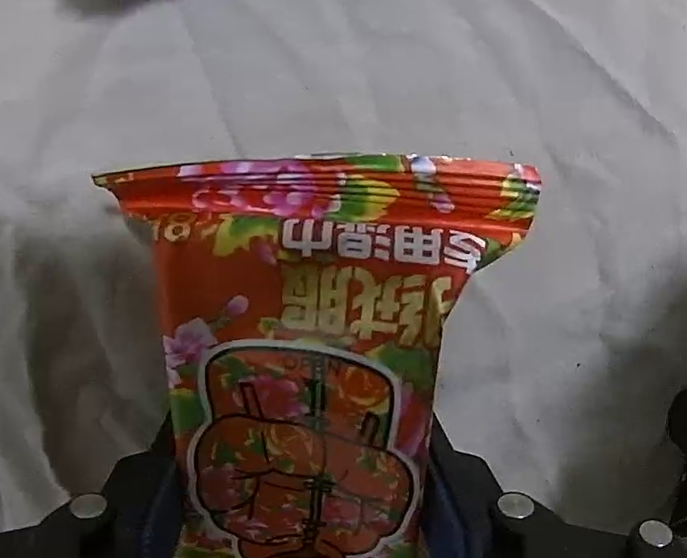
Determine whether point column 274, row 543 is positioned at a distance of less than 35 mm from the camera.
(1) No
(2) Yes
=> (1)
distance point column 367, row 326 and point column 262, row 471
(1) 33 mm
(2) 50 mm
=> (1)
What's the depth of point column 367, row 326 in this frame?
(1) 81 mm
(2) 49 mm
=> (1)
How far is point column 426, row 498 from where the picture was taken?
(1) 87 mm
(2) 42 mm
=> (1)
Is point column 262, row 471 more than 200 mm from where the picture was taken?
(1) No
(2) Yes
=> (1)
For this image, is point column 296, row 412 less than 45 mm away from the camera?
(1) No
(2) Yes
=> (1)
